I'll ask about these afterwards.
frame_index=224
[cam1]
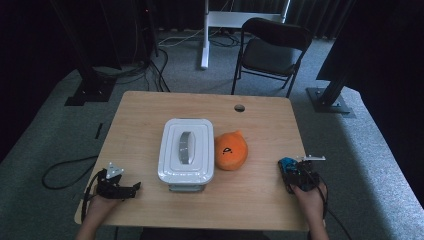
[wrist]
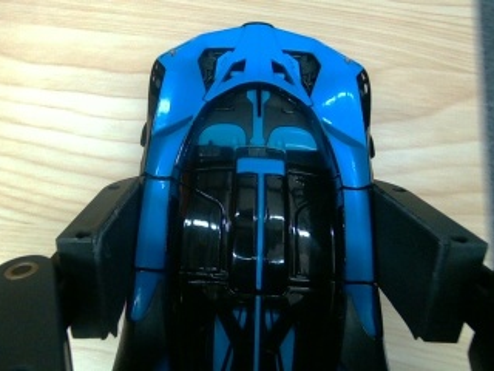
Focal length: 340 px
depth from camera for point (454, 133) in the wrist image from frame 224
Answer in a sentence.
Point (454, 133) in the wrist image from frame 224 is at a depth of 13.8cm.

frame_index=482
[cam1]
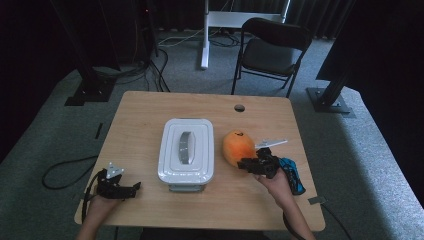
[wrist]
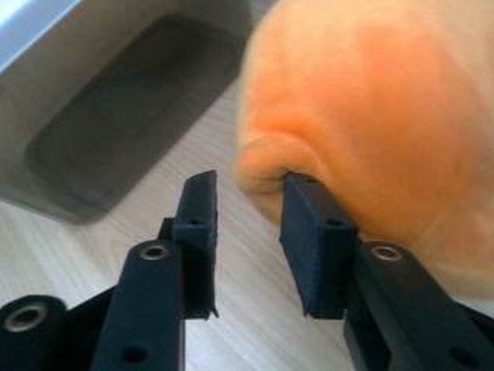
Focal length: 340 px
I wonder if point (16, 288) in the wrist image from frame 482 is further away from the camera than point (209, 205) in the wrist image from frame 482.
yes

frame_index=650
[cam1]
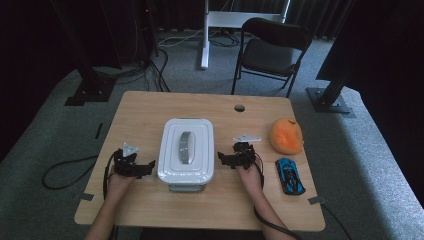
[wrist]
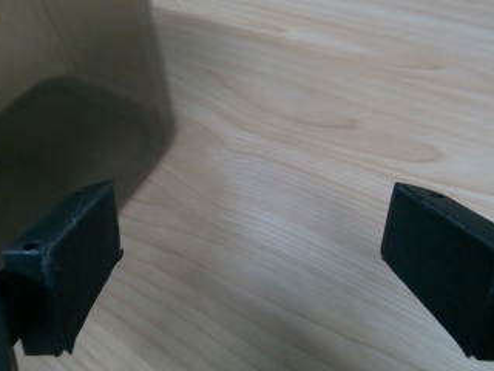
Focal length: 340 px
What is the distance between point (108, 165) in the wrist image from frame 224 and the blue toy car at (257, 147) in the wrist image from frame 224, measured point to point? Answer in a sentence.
Measured point to point, point (108, 165) in the wrist image from frame 224 and the blue toy car at (257, 147) in the wrist image from frame 224 are 6.8cm apart.

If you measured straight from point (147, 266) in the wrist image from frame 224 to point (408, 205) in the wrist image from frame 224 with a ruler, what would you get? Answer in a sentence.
Point (147, 266) in the wrist image from frame 224 and point (408, 205) in the wrist image from frame 224 sit about 6.2cm from each other.

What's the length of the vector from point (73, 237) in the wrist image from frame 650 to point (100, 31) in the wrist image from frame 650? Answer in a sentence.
The vector from point (73, 237) in the wrist image from frame 650 to point (100, 31) in the wrist image from frame 650 has a length of 23.1cm.

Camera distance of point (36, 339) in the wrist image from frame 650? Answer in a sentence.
Seen from the camera, point (36, 339) in the wrist image from frame 650 lies at a depth of 6.5cm.

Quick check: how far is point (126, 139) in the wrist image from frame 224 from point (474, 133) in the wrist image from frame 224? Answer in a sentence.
The distance separating point (126, 139) in the wrist image from frame 224 and point (474, 133) in the wrist image from frame 224 is roughly 13.6cm.

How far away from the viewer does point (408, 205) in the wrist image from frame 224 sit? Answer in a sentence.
Point (408, 205) in the wrist image from frame 224 appears at a camera distance of 8.0cm.

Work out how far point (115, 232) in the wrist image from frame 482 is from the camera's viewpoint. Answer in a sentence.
Point (115, 232) in the wrist image from frame 482 is at a depth of 21.5cm.

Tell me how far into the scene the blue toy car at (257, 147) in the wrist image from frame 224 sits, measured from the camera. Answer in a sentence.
The blue toy car at (257, 147) in the wrist image from frame 224 sits 8.7cm from the camera.

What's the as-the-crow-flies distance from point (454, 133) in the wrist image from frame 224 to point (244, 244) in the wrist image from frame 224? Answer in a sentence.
Point (454, 133) in the wrist image from frame 224 and point (244, 244) in the wrist image from frame 224 are 10.6cm apart.

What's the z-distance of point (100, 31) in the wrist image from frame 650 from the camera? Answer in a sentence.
Measured from the camera, point (100, 31) in the wrist image from frame 650 is 24.7cm away.

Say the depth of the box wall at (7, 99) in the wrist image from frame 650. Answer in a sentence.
The depth of the box wall at (7, 99) in the wrist image from frame 650 is 21.4cm.

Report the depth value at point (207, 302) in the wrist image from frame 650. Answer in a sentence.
From the look of it, point (207, 302) in the wrist image from frame 650 is 13.8cm from the camera.

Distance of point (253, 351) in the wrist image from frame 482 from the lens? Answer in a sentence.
Seen from the camera, point (253, 351) in the wrist image from frame 482 lies at a depth of 16.7cm.

